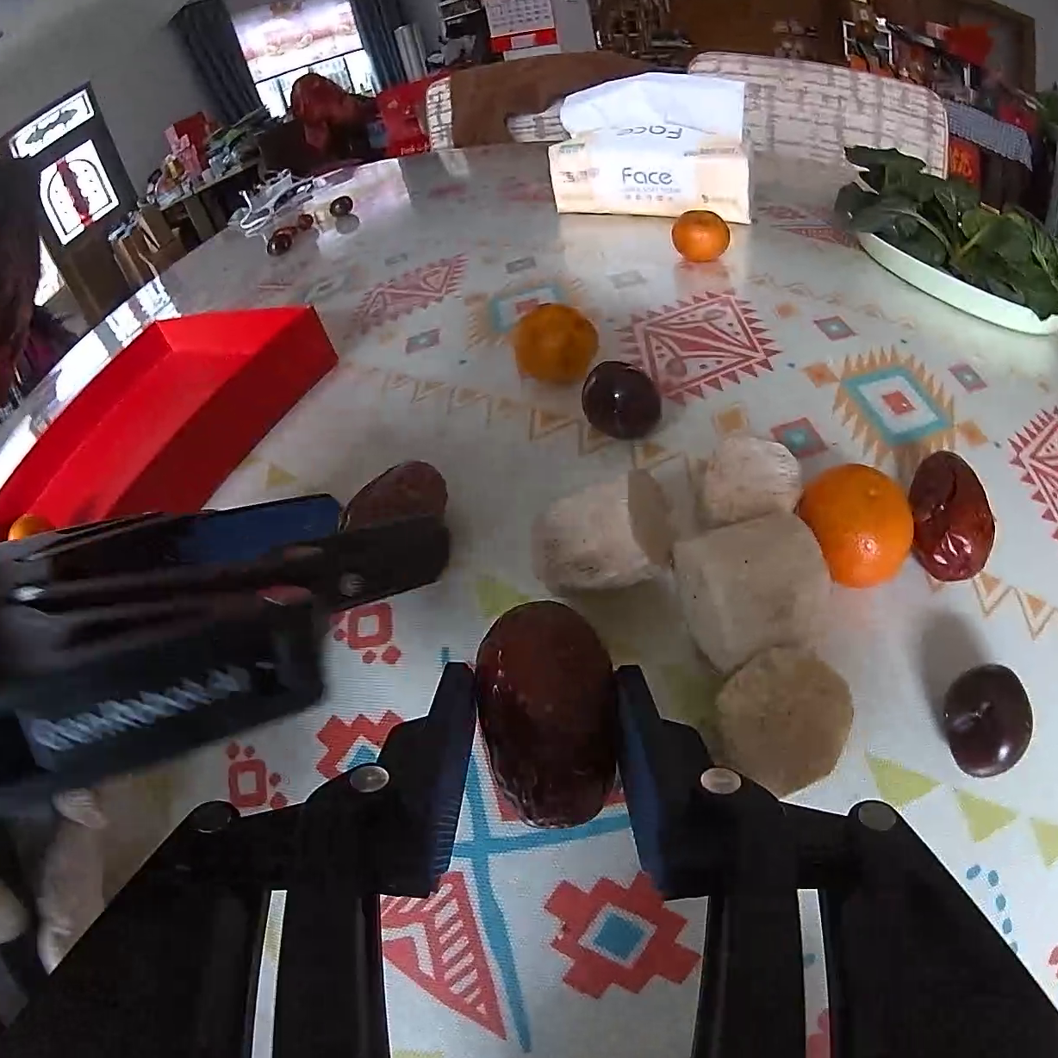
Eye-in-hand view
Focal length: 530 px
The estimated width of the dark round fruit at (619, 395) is 0.03 metres.
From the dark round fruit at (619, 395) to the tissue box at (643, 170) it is 0.23 metres.
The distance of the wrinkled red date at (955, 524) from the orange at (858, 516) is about 0.03 metres.
